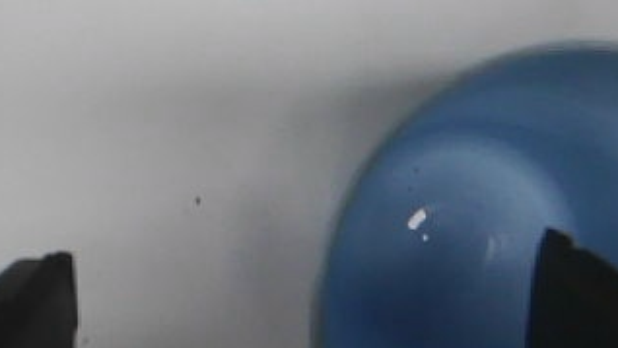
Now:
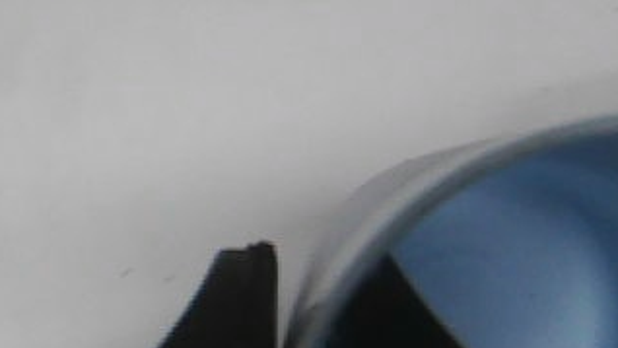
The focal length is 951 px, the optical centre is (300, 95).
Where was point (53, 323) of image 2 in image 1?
out of view
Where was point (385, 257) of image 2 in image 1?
on the gripper
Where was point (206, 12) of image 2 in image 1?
out of view
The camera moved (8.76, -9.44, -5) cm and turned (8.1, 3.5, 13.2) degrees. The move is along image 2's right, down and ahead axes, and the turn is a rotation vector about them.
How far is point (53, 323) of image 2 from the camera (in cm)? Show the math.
In image 1: out of view, so can't triangulate
Depth by eye ≈ 27.1 cm
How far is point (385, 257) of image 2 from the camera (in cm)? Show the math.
In image 1: it moves with the camera, so can't triangulate
Depth by eye ≈ 11.9 cm
